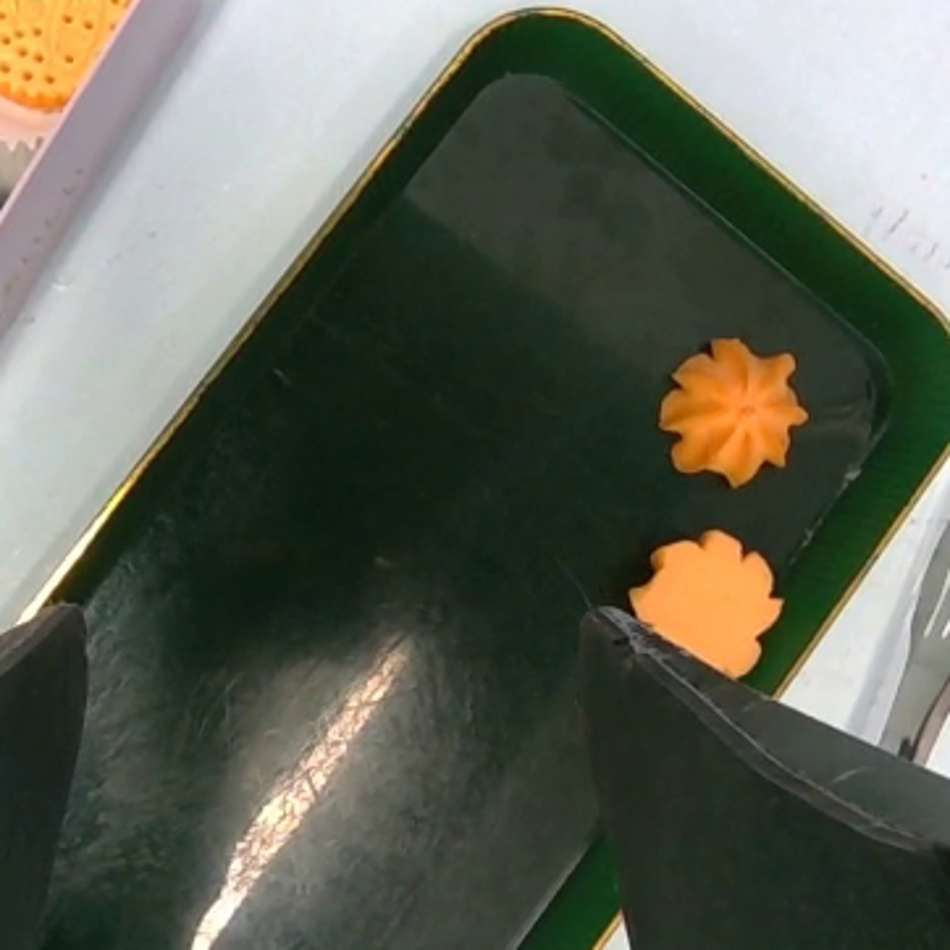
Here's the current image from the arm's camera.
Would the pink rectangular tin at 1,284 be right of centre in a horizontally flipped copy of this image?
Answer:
yes
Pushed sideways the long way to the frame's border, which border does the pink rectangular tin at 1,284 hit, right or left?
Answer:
right
